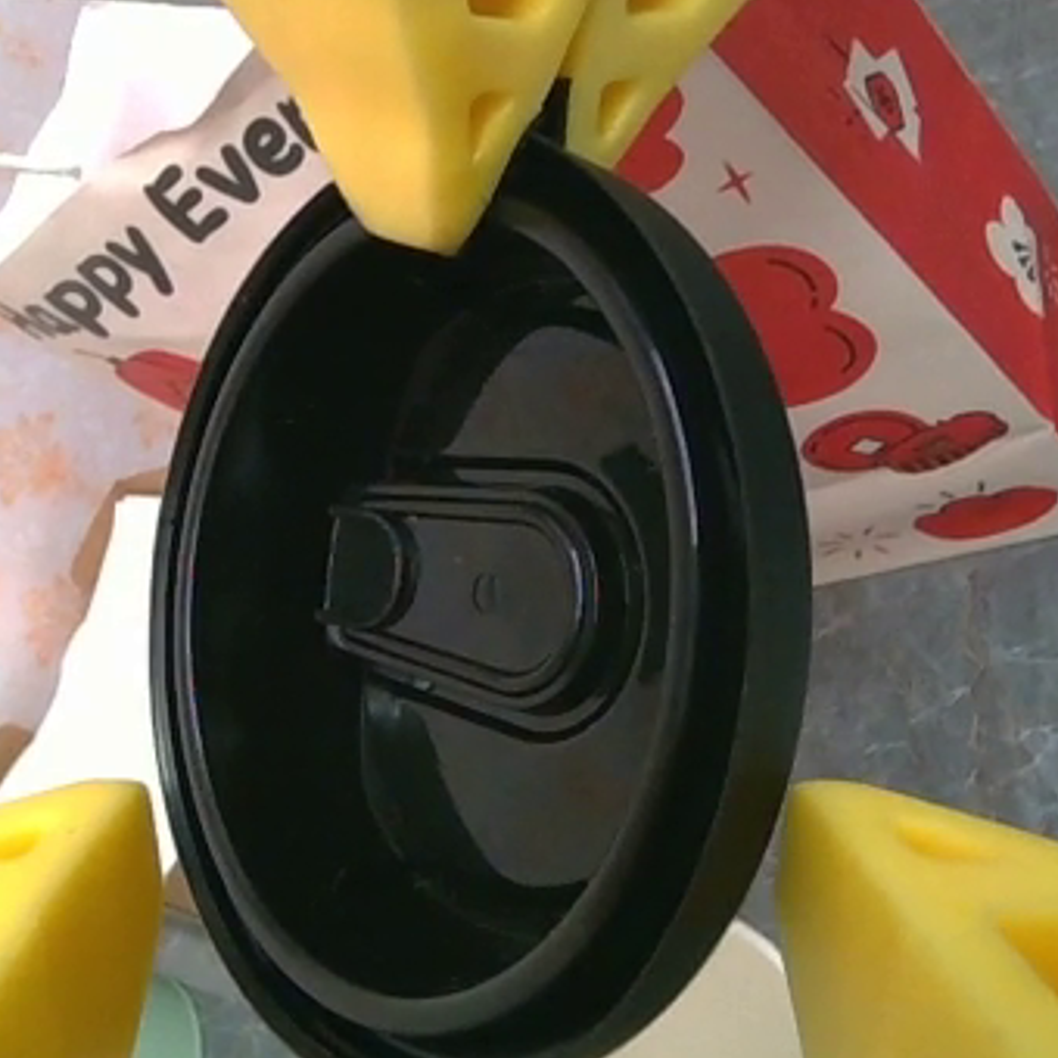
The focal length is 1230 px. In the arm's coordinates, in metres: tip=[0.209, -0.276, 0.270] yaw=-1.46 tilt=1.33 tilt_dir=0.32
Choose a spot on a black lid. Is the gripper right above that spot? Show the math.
Black lid: pixel (483, 630)
Going straight down, the gripper lands at: (541, 875)
Gap right in the picture ≈ -0.011 m
Gap up in the picture ≈ 0.031 m
Picture right, in the arm's axes = (cos(yaw), sin(yaw)) = (cos(-1.46), sin(-1.46)) = (0.111, -0.994)
Picture up, in the arm's axes = (-sin(yaw), cos(yaw)) = (0.994, 0.111)
Move = gap right × picture right + gap up × picture up = -0.011 × (0.111, -0.994) + 0.031 × (0.994, 0.111) = (0.030, 0.014) m
Goal = tip + move = (0.209, -0.276) + (0.030, 0.014) = (0.239, -0.262) m
Distance to move = √(0.030² + 0.014²) = 0.033 m
Lined up (within 0.02 m)? 0.033 ≥ 0.02, so no
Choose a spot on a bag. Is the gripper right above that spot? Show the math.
Bag: pixel (919, 253)
Going straight down, the gripper lands at: (541, 875)
Gap right in the picture ≈ 0.023 m
Gap up in the picture ≈ 0.181 m
Picture right, in the arm's axes = (cos(yaw), sin(yaw)) = (cos(-1.46), sin(-1.46)) = (0.111, -0.994)
Picture up, in the arm's axes = (-sin(yaw), cos(yaw)) = (0.994, 0.111)
Move = gap right × picture right + gap up × picture up = 0.023 × (0.111, -0.994) + 0.181 × (0.994, 0.111) = (0.182, -0.003) m
Goal = tip + move = (0.209, -0.276) + (0.182, -0.003) = (0.391, -0.279) m
Distance to move = √(0.182² + (-0.003)²) = 0.182 m
Lined up (within 0.02 m)? 0.182 ≥ 0.02, so no
